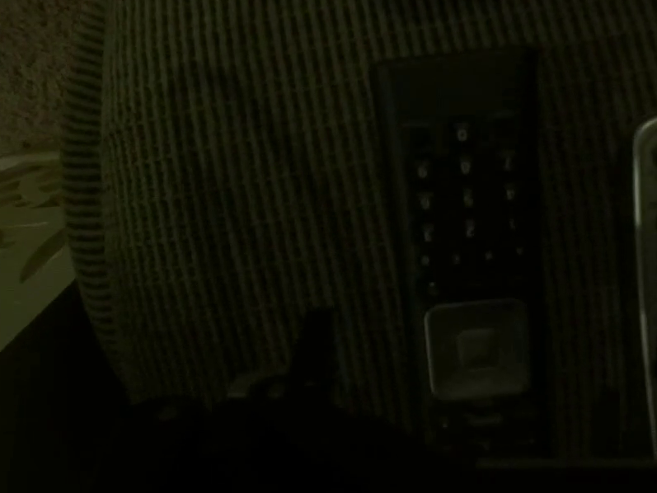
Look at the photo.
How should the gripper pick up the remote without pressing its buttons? Grip it gently by its two long side edges, keeping the fingers off the button face.
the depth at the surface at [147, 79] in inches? 9.3 in
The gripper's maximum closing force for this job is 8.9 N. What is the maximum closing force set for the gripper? The maximum closing force is set to 8.9 N.
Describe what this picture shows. A very dark view of a black remote with number keys and a square navigation pad lying on a ribbed fabric surface, with part of a light-edged object at the right side.
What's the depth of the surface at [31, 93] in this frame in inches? 34.0 in
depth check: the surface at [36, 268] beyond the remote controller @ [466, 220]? yes
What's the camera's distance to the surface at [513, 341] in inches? 7.6 in
